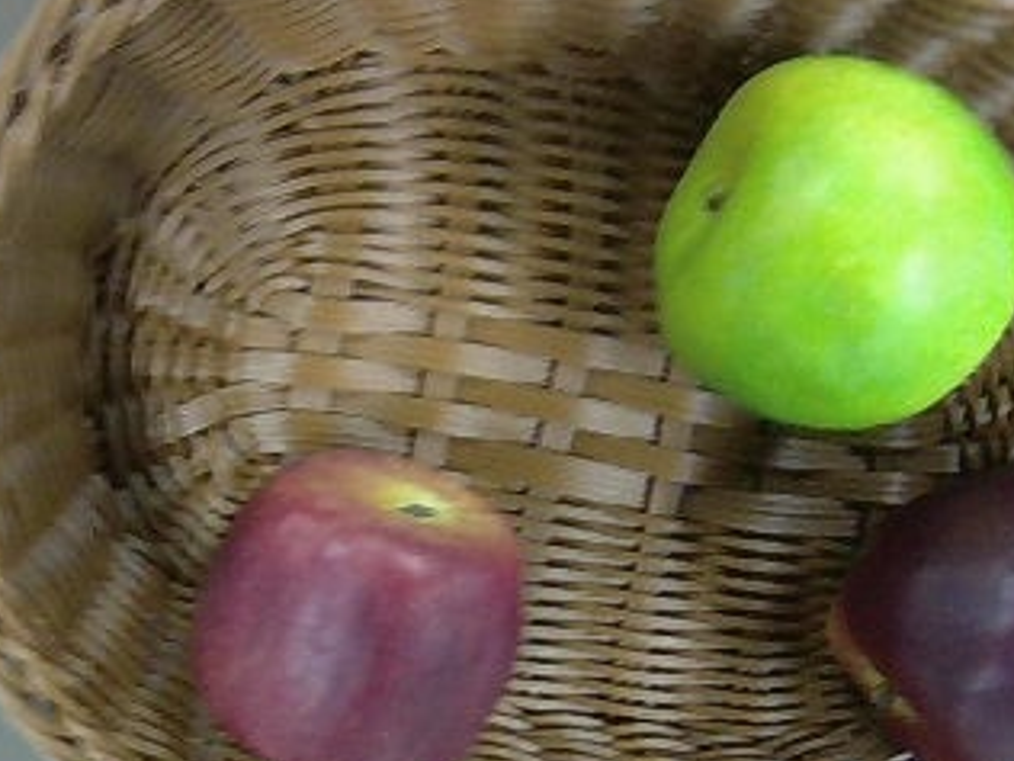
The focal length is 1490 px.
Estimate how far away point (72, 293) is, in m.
0.379
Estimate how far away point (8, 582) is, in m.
0.343
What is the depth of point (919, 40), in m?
0.358
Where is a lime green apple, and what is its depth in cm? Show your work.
Location: (842, 248)
Opposite edges: (754, 411), (938, 84)
Size in pixels = sqrt((938 - 754)^2 + (411 - 84)^2) = 375 px
Physical size: about 8.3 cm
Depth = focal length * physical size / size in pixels = 1490 * 8.3 / 375 = 33.0 cm
